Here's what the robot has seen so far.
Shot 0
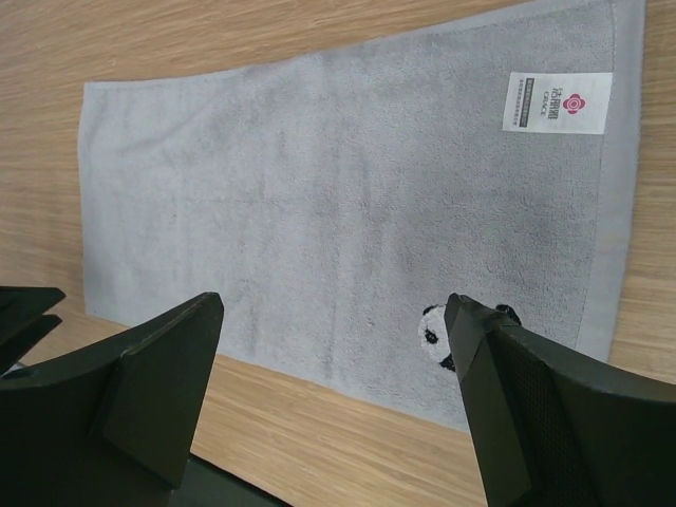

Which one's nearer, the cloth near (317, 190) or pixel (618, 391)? pixel (618, 391)
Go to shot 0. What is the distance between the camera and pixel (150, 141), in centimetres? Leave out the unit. 39.4
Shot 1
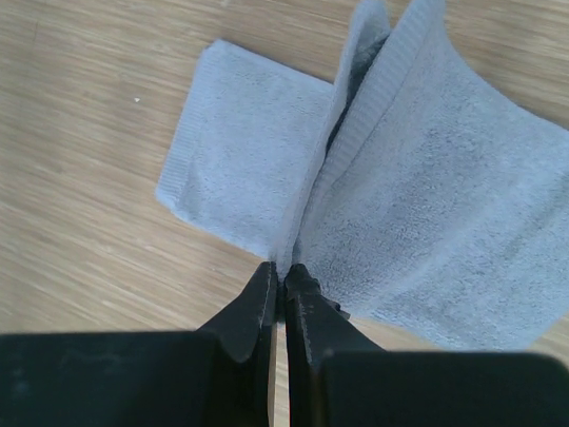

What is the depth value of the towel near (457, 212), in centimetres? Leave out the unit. 25.2
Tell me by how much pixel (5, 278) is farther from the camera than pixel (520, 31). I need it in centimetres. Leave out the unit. 16.9
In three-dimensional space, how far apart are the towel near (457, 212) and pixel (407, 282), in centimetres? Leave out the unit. 5.5
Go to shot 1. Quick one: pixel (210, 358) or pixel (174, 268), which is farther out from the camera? pixel (174, 268)
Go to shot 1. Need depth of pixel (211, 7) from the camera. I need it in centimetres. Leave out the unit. 28.0
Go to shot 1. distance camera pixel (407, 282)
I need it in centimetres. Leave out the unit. 26.9
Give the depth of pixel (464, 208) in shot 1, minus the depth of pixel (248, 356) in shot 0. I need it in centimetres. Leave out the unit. -9.7
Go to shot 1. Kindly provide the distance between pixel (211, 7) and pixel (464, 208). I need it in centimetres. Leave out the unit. 21.1
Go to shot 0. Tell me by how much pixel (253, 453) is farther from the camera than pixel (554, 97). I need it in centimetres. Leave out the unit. 13.7
